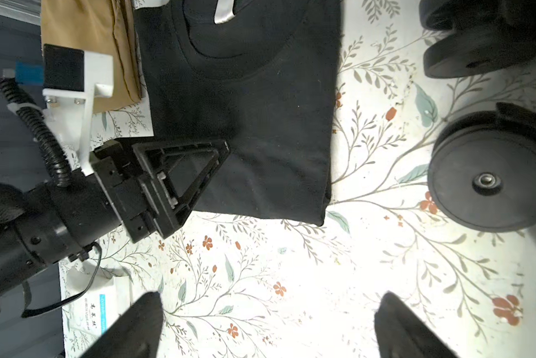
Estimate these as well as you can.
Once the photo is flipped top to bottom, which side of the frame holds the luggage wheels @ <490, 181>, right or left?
Right.

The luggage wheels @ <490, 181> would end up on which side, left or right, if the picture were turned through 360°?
Right.

